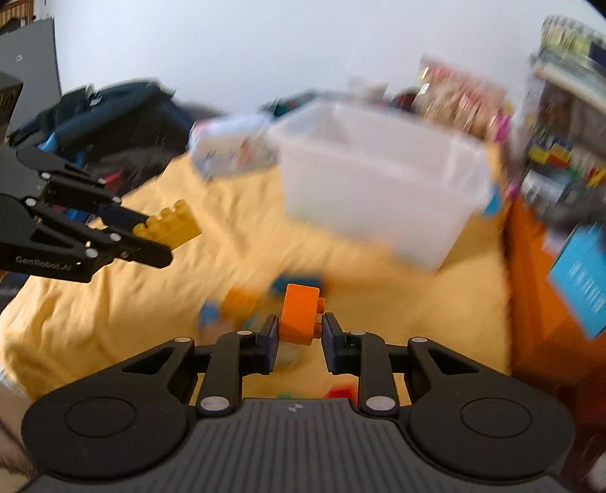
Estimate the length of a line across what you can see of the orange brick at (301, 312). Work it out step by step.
Actual span: about 3.0 cm
Edge pixels: (295, 344), (307, 286)
Span in pixels = sqrt((307 - 295)^2 + (344 - 286)^2) = 59 px
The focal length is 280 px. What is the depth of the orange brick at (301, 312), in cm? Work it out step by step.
Distance from the camera = focal length * actual span / span in pixels = 280 * 3.0 / 59 = 14.2 cm
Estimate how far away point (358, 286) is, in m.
0.325
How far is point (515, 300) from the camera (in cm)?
30.7
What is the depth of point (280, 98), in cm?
83.0
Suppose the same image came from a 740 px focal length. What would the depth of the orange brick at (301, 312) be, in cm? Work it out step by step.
Distance from the camera = focal length * actual span / span in pixels = 740 * 3.0 / 59 = 37.6 cm
